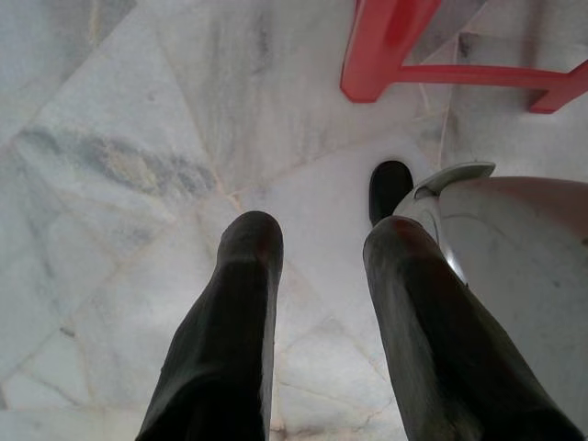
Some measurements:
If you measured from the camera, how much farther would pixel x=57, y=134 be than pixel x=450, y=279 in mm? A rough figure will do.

Approximately 606 millimetres.

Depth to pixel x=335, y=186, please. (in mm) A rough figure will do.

Approximately 622 millimetres.

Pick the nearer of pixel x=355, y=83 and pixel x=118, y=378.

Pixel x=355, y=83.

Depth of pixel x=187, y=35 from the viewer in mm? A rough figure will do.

Approximately 623 millimetres.

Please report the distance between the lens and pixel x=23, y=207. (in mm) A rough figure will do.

Approximately 704 millimetres.

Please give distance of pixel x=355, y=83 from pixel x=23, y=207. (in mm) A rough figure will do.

Approximately 655 millimetres.

